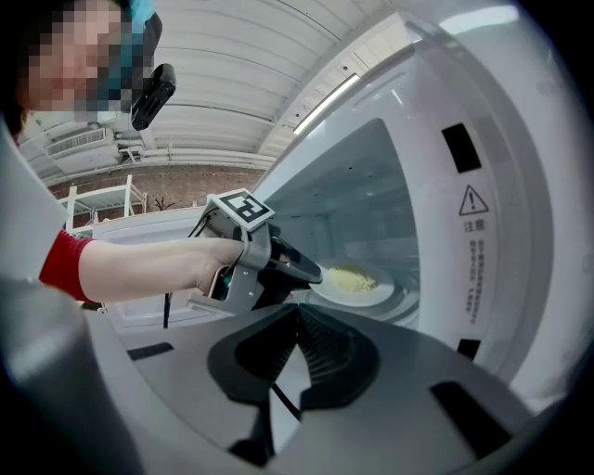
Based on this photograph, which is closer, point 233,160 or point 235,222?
point 235,222

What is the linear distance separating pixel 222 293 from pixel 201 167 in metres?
2.848

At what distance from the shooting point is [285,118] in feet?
5.450

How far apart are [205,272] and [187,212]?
16.2 cm

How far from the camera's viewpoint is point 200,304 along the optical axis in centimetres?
10.9

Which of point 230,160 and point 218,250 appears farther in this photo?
point 230,160

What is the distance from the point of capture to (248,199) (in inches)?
6.94

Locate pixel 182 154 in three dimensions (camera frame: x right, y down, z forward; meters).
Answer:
(-1.786, -1.246, 1.621)

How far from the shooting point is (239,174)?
2492 mm

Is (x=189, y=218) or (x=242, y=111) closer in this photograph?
(x=189, y=218)

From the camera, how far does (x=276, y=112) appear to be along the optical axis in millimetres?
1713

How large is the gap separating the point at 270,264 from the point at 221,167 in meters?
2.857

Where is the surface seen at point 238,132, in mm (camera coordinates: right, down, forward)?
(-1008, -1759, 1977)

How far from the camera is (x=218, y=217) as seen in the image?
0.166 metres

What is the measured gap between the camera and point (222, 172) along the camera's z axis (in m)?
2.298

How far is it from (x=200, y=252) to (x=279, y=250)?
0.093m

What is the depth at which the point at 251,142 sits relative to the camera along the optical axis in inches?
90.90
